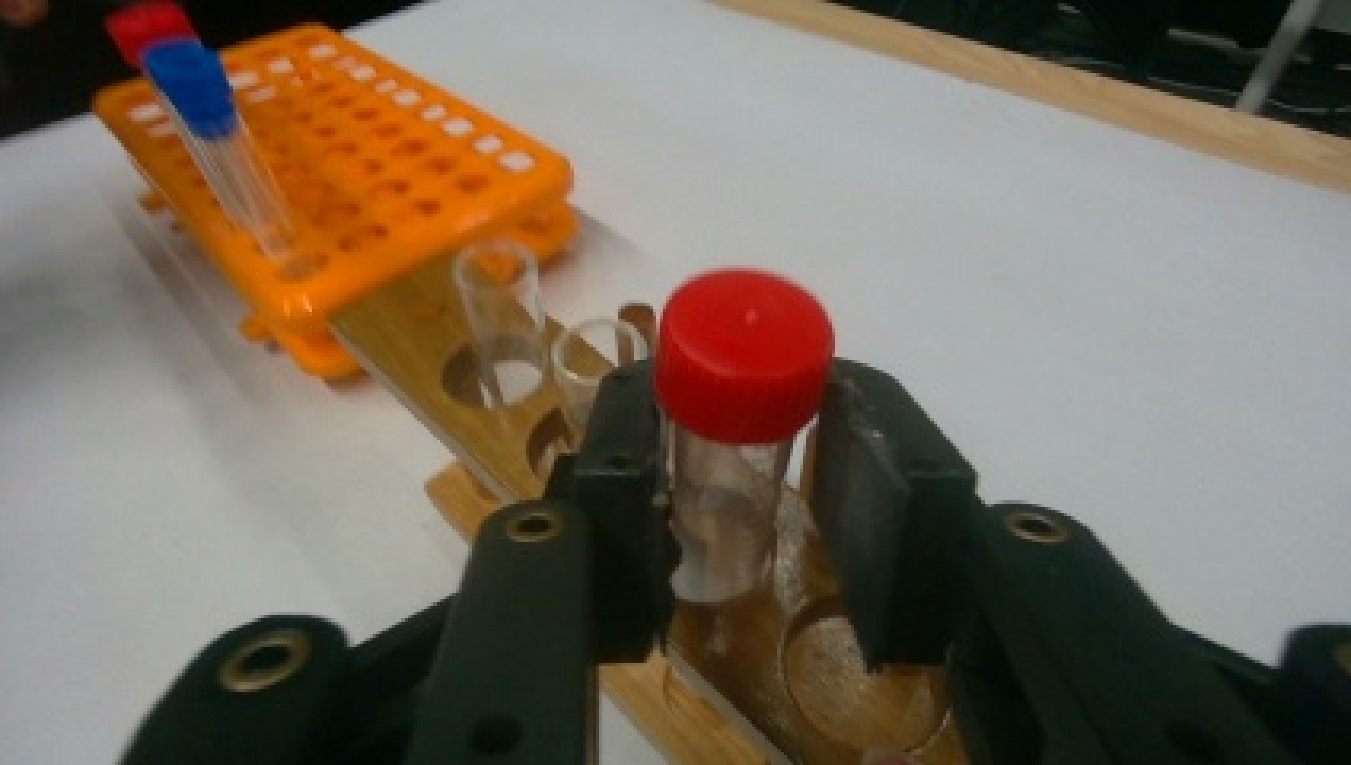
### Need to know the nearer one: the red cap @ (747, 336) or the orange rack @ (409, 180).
red cap

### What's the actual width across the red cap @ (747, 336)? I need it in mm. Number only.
17

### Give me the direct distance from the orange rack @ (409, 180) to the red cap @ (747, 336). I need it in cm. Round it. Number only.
24

